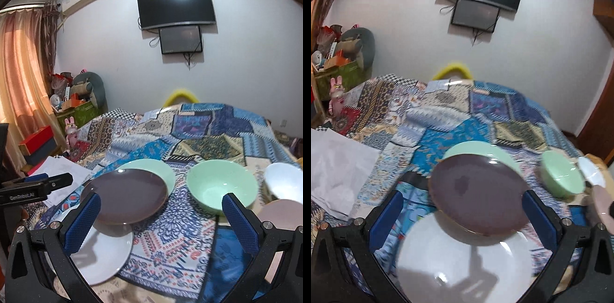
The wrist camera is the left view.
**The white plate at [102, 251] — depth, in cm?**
Around 20.4 cm.

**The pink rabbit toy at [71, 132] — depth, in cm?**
Around 91.0 cm.

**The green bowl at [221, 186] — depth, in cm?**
Around 28.9 cm.

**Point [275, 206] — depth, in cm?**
Around 15.7 cm.

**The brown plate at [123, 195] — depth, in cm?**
Around 30.5 cm.

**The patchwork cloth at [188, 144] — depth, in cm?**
Around 47.7 cm.

